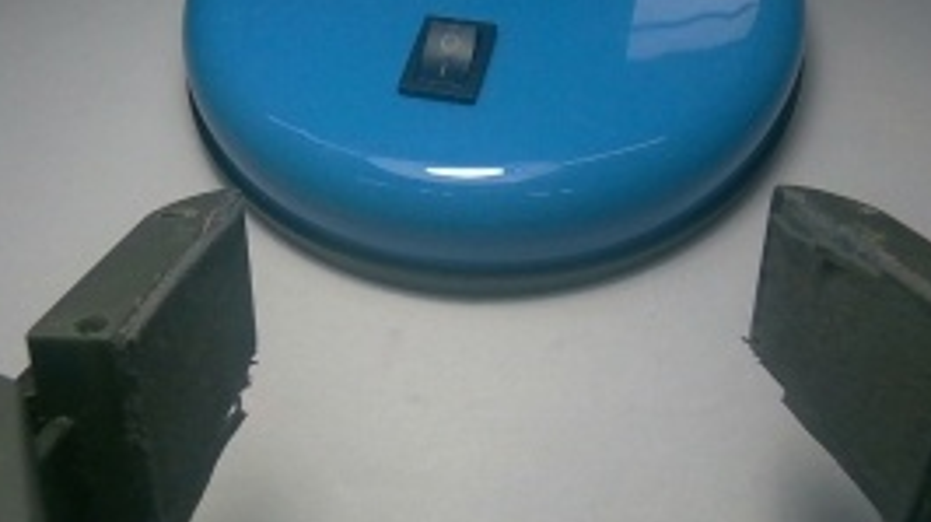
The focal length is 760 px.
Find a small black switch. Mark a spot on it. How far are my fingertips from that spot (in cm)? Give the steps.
Where the fingertips would meet: at (510, 289), depth ≈ 11.2 cm
Small black switch: at (453, 43), depth ≈ 15.0 cm
Ahead = object depth − fingertip depth = 15.0 − 11.2 = 3.8 cm
Right of the fingertips ≈ -0.8 cm
Down from the fingertips ≈ -4.6 cm
Total distance = √(ahead² + right² + down²) = √(3.8² + (-0.8)² + (-4.6)²) = 6.0 cm
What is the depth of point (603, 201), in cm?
14.1
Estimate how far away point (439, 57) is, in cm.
14.9
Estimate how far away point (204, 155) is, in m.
0.175
